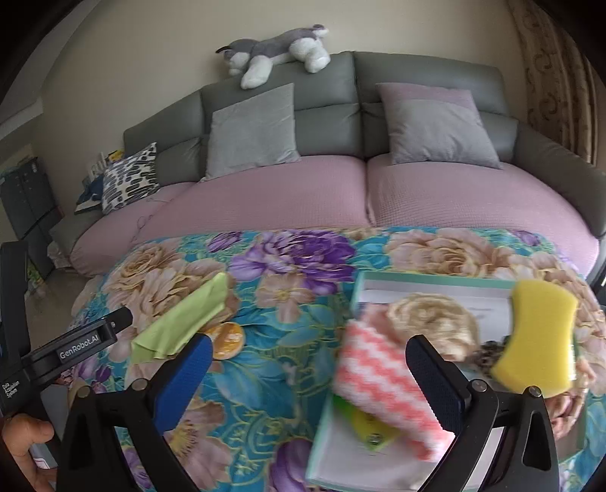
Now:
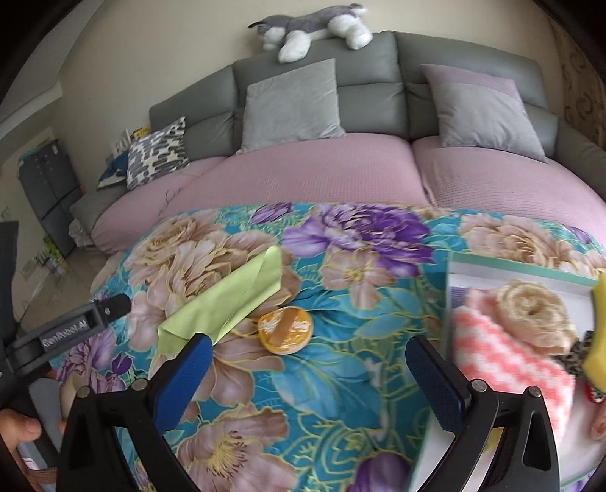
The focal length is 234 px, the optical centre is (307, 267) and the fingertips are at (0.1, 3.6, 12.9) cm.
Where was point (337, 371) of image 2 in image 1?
[261, 372]
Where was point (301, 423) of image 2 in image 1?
[234, 412]
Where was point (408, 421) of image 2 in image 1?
[316, 413]
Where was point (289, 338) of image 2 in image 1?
[224, 346]
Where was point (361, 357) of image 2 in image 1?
[280, 361]
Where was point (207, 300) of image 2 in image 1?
[168, 319]
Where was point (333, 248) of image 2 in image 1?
[269, 273]
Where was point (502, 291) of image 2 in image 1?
[397, 304]
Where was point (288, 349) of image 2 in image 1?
[224, 355]
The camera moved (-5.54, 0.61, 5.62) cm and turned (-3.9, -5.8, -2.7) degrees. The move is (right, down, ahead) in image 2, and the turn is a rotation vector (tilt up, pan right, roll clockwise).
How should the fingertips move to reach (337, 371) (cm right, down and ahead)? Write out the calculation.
Match in image 1: (261, 372)
Lens distortion: too large to triangulate
Depth by eye ≈ 18.3 cm
Right of the camera ≈ 2.6 cm
Down from the camera ≈ 8.8 cm
From the fingertips = (right, down, depth) - fingertips = (2.6, 8.8, 18.3) - (0.1, 3.6, 12.9) = (2.5, 5.2, 5.4) cm
Between the fingers? no
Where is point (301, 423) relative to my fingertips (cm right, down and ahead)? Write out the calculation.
Match in image 1: (234, 412)
Lens distortion: too large to triangulate
Depth by eye ≈ 15.7 cm
Right of the camera ≈ -0.5 cm
Down from the camera ≈ 12.5 cm
From the fingertips = (right, down, depth) - fingertips = (-0.5, 12.5, 15.7) - (0.1, 3.6, 12.9) = (-0.6, 8.9, 2.8) cm
Between the fingers? no
